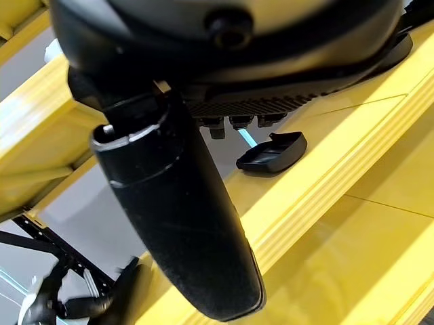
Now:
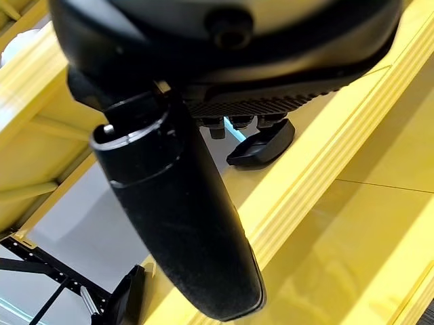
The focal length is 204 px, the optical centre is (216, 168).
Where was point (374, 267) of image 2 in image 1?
[369, 283]
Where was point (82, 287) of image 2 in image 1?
[85, 270]
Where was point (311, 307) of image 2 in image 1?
[303, 314]
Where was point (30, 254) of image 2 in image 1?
[40, 233]
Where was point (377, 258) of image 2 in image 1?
[372, 275]
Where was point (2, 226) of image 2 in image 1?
[16, 204]
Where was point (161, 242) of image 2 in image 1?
on the gripper
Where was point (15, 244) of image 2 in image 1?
[26, 222]
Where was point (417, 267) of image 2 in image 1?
[410, 288]
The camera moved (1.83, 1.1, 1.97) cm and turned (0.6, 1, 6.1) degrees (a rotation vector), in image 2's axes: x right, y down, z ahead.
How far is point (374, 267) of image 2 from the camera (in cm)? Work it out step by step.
Same point in image 1: (369, 283)
Lens distortion: small
Corrected for the turn = (369, 283) rotated by (-0.6, -1, -6.1) degrees = (376, 268)
Disparity in x = 376 - 374 = 2 px, too small to triangulate
Estimated depth ≈ 46.1 cm
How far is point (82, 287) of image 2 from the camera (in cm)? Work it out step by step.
Same point in image 1: (85, 270)
Lens distortion: small
Corrected for the turn = (85, 270) rotated by (-0.6, -1, -6.1) degrees = (91, 288)
Disparity in x = 91 - 82 = 9 px, too small to triangulate
Estimated depth ≈ 67.8 cm
